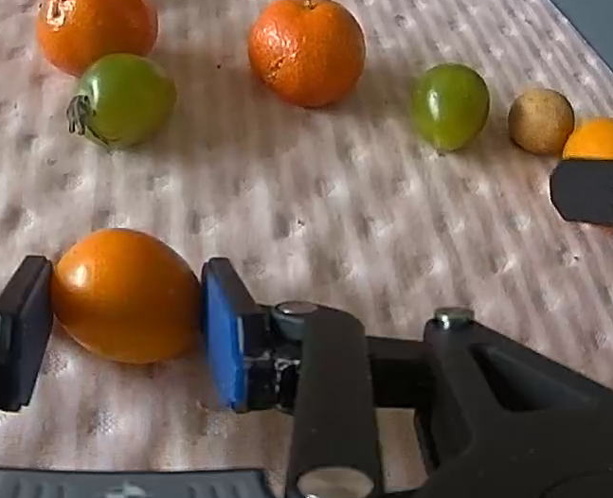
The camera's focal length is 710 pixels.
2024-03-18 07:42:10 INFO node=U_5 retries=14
Is the surface at 106,250 nearer the camera than the surface at 430,247, or is it the reverse? Reply in plain English.
the surface at 106,250

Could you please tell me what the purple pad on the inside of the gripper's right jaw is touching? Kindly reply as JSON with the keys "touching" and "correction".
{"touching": "a smooth orange fruit or tomato", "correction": "The pad on the right jaw is blue, not purple."}

Is it the smooth oval orange fruit at 126,293 or the surface at 301,89 that's farther from the camera? Reply in plain English.
The surface at 301,89 is the farther one.

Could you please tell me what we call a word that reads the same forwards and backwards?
A palindrome.

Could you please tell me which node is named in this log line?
U_5

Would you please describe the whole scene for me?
A black gripper with a blue pad on one jaw is closed around a smooth orange fruit or tomato on a pale, textured cloth. Further back are several round items, including orange citrus fruits, two green tomato-like fruits and a small brown round object. Part of another orange-yellow item shows at the right edge.

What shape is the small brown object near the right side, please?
Roughly round, like a ball.

Calculate the distance from the smooth oval orange fruit at 126,293 to the surface at 402,427. Reply in plain English.
Estimated: 2.9 in.

